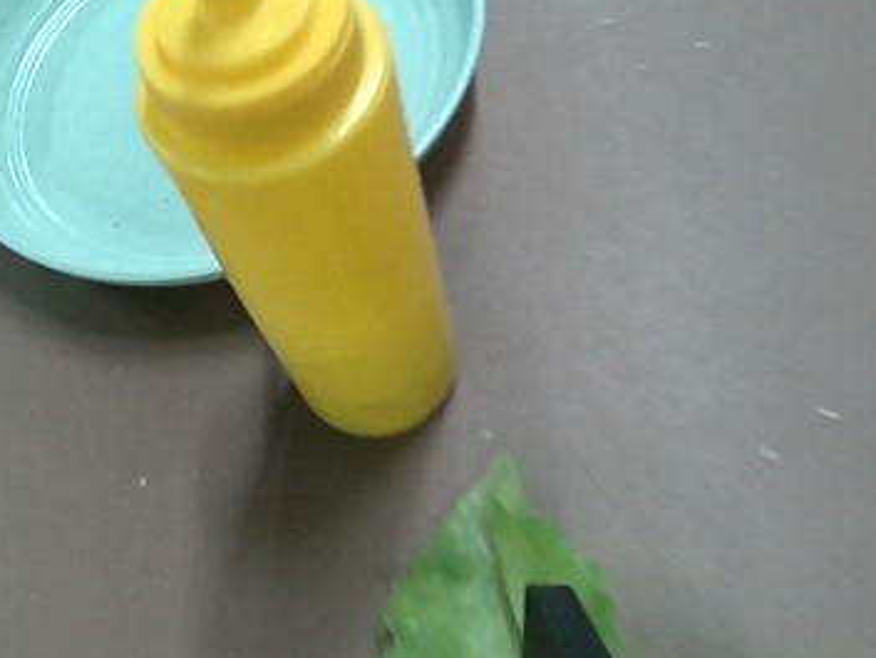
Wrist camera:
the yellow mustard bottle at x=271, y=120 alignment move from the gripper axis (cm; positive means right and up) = (0.4, 8.2)
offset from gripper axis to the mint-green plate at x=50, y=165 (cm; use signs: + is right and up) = (-8.4, 7.0)
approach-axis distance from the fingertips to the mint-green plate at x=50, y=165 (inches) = 8.0
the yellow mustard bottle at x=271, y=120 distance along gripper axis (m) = 0.011
